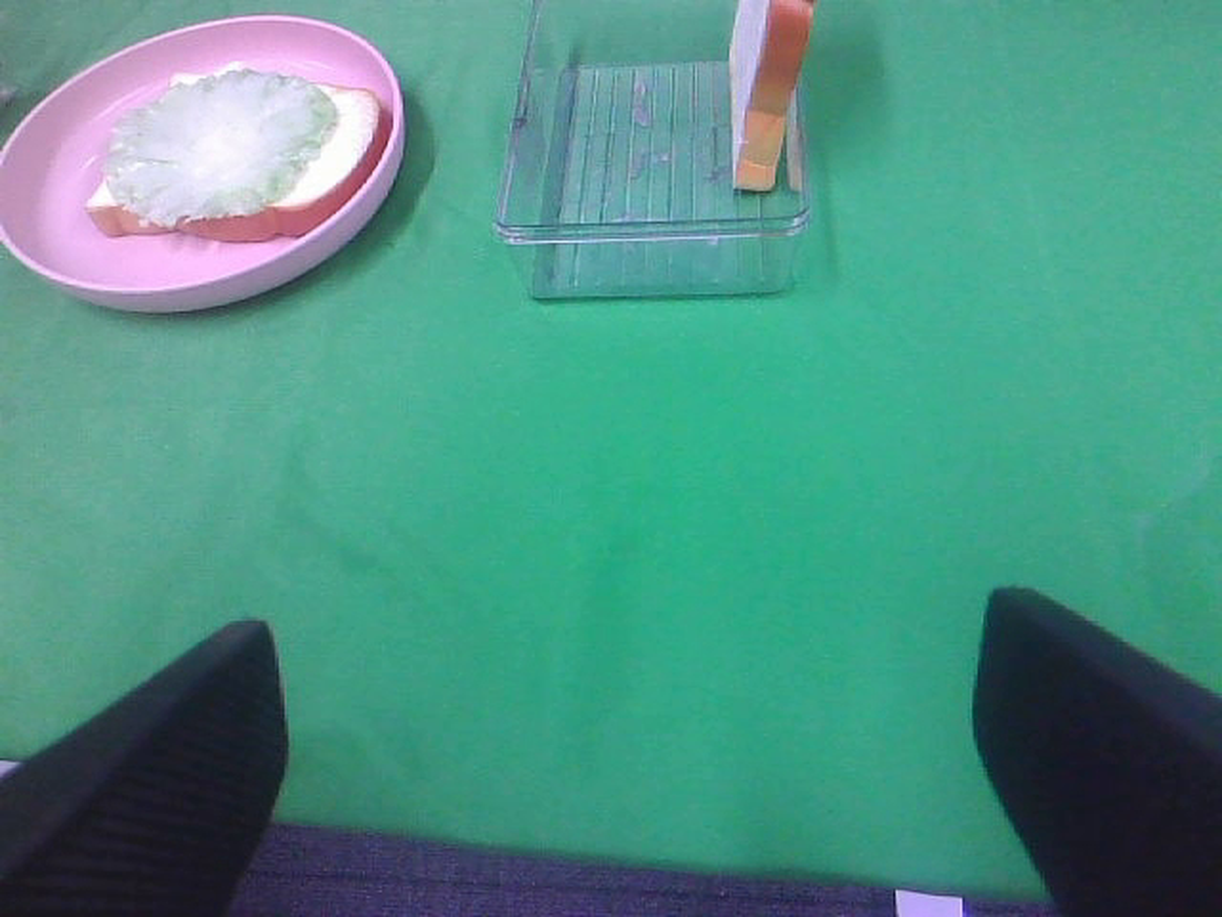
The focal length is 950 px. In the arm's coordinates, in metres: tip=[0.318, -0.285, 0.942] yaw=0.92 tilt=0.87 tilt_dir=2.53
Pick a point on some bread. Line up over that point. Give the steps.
Bread: pixel (770, 39)
Where the gripper would land: (626, 842)
Error right in the image ≈ 0.064 m
Error up in the image ≈ 0.294 m
Image right, in the arm's axes = (cos(yaw), sin(yaw)) = (cos(0.92), sin(0.92)) = (0.606, 0.796)
Image up, in the arm's axes = (-sin(yaw), cos(yaw)) = (-0.796, 0.606)
Move = error right × image right + error up × image up = 0.064 × (0.606, 0.796) + 0.294 × (-0.796, 0.606) = (-0.195, 0.229) m
Target = tip + move = (0.318, -0.285) + (-0.195, 0.229) = (0.123, -0.056) m
Length of the move = √((-0.195)² + 0.229²) = 0.301 m
Lined up to begin with (within 0.02 m)? 0.301 ≥ 0.02, so no
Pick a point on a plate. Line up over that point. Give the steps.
Plate: pixel (172, 272)
Where the gripper would land: (626, 842)
Error right in the image ≈ -0.212 m
Error up in the image ≈ 0.256 m
Image right, in the arm's axes = (cos(yaw), sin(yaw)) = (cos(0.92), sin(0.92)) = (0.606, 0.796)
Image up, in the arm's axes = (-sin(yaw), cos(yaw)) = (-0.796, 0.606)
Move = error right × image right + error up × image up = -0.212 × (0.606, 0.796) + 0.256 × (-0.796, 0.606) = (-0.332, -0.014) m
Target = tip + move = (0.318, -0.285) + (-0.332, -0.014) = (-0.014, -0.299) m
Length of the move = √((-0.332)² + (-0.014)²) = 0.332 m
Lined up to begin with (within 0.02 m)? 0.332 ≥ 0.02, so no
